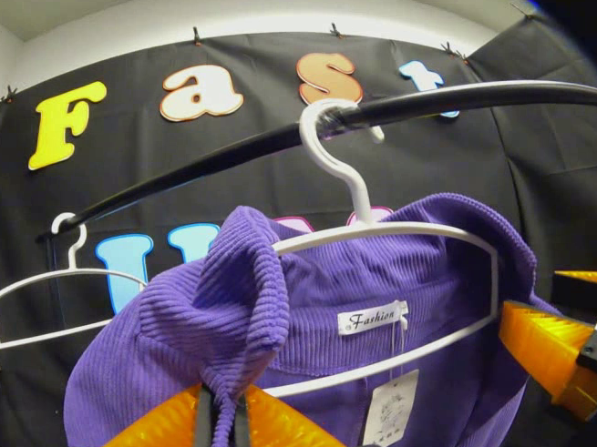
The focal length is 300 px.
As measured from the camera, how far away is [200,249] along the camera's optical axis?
0.653 m

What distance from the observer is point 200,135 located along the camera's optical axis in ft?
2.319

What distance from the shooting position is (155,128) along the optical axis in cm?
68.9

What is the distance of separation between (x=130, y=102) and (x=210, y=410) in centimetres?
89.7

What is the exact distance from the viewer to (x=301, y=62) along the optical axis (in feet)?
2.586

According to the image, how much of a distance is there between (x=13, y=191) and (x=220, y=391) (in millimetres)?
964

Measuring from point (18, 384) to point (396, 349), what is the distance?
110.3 cm

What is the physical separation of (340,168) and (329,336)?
120 millimetres

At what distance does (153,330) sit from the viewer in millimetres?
112

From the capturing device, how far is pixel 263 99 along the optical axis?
0.750 meters

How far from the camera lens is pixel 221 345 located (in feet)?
0.359

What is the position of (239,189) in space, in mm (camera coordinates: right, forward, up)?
(-142, 698, 95)

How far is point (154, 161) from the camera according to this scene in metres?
0.674

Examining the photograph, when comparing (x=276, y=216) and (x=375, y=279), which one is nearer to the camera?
(x=375, y=279)

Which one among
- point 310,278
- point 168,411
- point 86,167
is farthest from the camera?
point 86,167

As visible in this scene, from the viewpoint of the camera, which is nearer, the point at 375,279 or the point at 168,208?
the point at 375,279

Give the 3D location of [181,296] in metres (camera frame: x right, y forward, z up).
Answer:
(-0.051, 0.117, -0.037)

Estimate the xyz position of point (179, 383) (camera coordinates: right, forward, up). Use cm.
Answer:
(-5.2, 11.1, -8.7)

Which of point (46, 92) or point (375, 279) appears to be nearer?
point (375, 279)

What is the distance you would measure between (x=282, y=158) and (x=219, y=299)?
2.123 ft

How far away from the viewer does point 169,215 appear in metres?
0.660

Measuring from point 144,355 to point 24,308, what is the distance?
2.803 feet

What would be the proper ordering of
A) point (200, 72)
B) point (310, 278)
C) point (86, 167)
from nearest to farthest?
point (310, 278), point (86, 167), point (200, 72)
